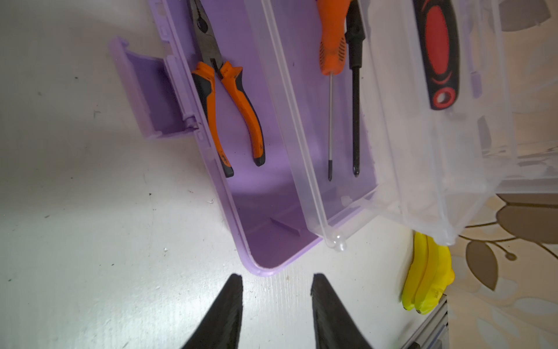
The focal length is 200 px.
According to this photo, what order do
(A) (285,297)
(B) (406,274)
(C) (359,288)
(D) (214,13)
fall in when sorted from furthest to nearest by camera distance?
(B) (406,274), (C) (359,288), (A) (285,297), (D) (214,13)

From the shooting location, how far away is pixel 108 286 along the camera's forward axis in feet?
0.478

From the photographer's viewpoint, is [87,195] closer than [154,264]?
Yes

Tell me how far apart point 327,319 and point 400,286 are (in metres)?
0.440

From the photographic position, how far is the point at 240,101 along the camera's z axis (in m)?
0.192

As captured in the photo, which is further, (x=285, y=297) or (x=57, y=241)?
(x=285, y=297)

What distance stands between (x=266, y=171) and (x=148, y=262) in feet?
0.433

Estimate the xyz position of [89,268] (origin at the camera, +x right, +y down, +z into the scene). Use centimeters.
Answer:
(-13.7, 6.3, 14.0)

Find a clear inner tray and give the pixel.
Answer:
(347, 199)

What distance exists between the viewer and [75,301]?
0.135 metres

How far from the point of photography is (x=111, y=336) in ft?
0.478

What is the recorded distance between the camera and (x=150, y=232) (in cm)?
16.1

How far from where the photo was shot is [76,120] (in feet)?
0.453

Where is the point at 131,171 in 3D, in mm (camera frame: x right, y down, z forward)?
(-117, -2, 155)

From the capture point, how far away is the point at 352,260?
0.313 meters

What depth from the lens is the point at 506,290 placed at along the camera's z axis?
18.38 inches

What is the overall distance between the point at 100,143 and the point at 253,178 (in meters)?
0.128

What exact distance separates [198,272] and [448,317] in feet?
2.433
